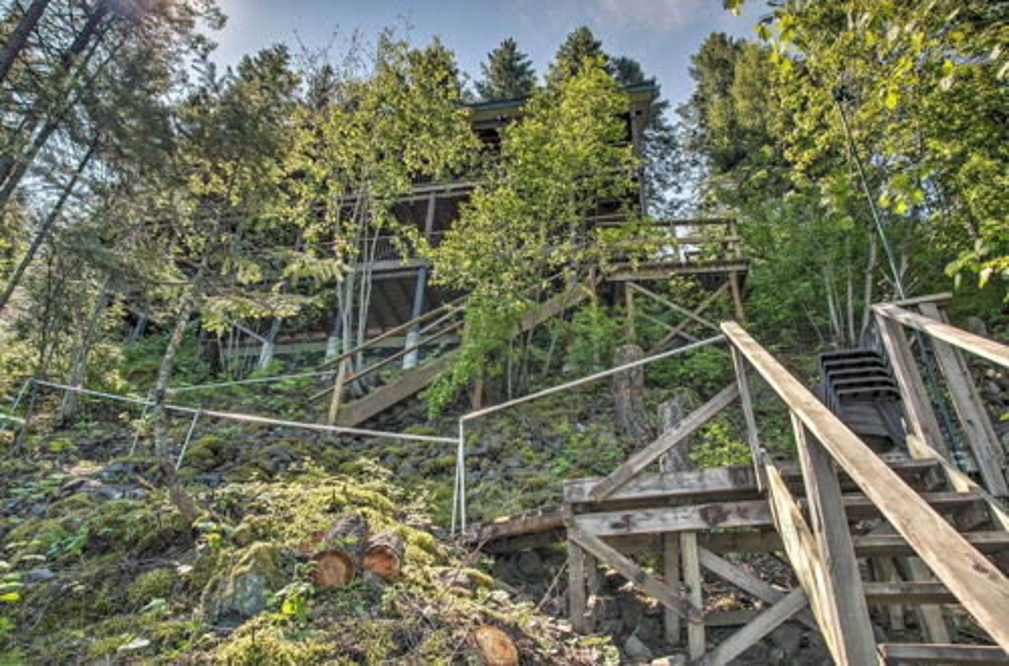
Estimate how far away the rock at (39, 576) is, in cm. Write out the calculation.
Edge pixels: (24, 576), (54, 573)
True span ≈ 19.7 cm
Apparent span = √((54 - 24)² + (576 - 573)²) = 30 px
Focal length ≈ 540 px
Depth = focal length · true span / apparent span = 540 · 19.7 / 30 = 354.6 cm
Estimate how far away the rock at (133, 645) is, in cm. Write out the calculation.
Edge pixels: (116, 649), (150, 640)
True span ≈ 15.3 cm
Apparent span = √((150 - 116)² + (649 - 640)²) = 35 px
Depth = focal length · true span / apparent span = 540 · 15.3 / 35 = 236.1 cm
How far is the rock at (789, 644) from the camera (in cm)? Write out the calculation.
Edge pixels: (786, 623), (786, 660)
True span ≈ 25.6 cm
Apparent span = 660 - 623 = 37 px
Depth = focal length · true span / apparent span = 540 · 25.6 / 37 = 373.6 cm
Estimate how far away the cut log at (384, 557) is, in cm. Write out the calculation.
Edge pixels: (388, 530), (388, 579)
True span ≈ 28.8 cm
Apparent span = 579 - 530 = 49 px
Depth = focal length · true span / apparent span = 540 · 28.8 / 49 = 317.4 cm
